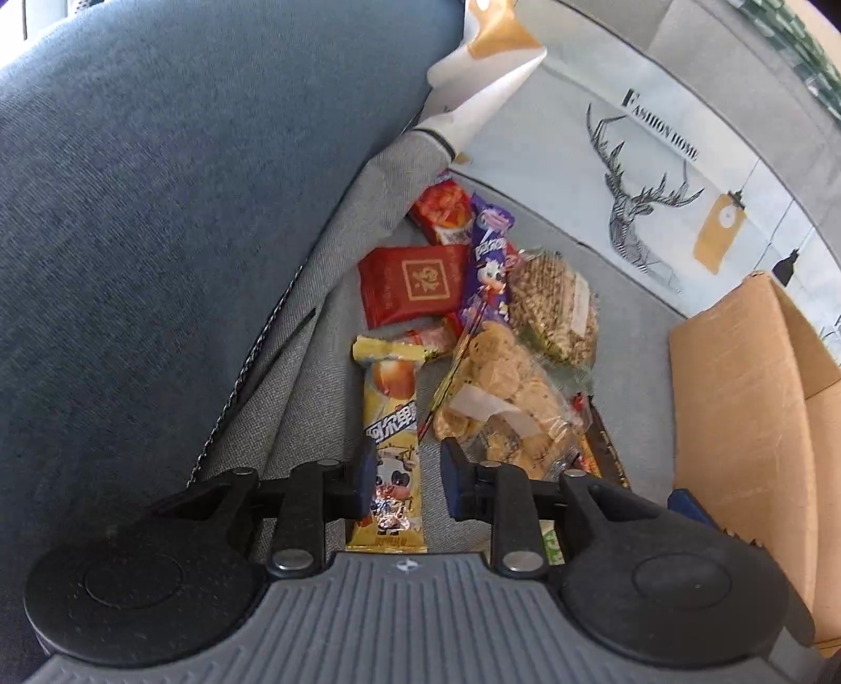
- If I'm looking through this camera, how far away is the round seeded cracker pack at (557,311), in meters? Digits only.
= 0.252
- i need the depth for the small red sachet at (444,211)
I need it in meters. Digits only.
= 0.297
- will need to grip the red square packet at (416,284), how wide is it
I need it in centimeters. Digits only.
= 7.0
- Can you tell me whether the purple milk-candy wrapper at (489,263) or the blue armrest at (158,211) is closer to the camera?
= blue armrest
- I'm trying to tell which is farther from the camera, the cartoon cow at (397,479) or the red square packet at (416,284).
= red square packet
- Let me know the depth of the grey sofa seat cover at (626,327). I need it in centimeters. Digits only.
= 32.2
